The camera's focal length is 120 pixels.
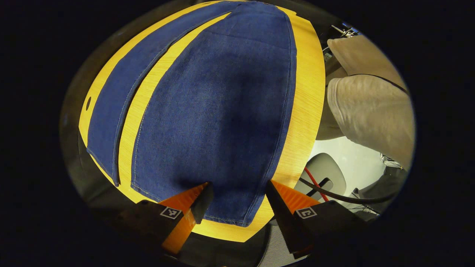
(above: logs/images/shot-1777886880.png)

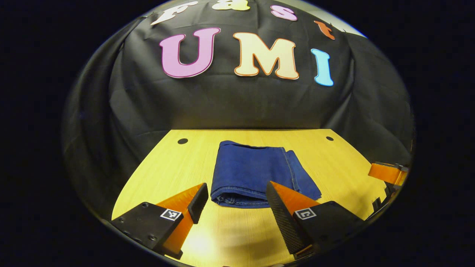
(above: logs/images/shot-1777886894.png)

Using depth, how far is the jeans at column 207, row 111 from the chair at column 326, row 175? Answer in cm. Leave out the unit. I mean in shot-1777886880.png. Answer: 25.4
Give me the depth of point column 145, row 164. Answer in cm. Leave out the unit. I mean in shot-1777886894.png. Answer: 36.8
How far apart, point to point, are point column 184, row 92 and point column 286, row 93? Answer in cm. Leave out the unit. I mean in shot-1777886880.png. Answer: 6.3
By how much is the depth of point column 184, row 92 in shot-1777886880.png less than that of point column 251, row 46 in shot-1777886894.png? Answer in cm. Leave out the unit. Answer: 29.3
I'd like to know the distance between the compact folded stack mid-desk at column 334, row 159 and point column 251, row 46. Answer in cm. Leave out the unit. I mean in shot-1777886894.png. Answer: 63.9
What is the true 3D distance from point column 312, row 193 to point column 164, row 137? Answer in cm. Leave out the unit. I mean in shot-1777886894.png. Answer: 69.1
